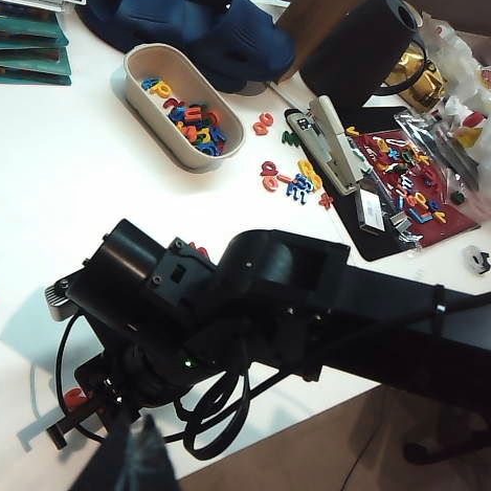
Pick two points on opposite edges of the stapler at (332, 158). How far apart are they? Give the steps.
True size ≈ 13.6 cm
Endpoints: (312, 117), (350, 193)
Size in pixels = √((350 - 312)² + (193 - 117)²) = 85 px
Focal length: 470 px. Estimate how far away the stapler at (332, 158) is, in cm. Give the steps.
Depth = focal length · true size / size in pixels = 470 · 13.6 / 85 = 75.2 cm
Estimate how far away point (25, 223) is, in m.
0.500
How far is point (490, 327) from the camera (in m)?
0.213
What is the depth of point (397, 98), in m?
0.985
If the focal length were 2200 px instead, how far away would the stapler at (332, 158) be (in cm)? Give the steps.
Depth = focal length · true size / size in pixels = 2200 · 13.6 / 85 = 352.0 cm
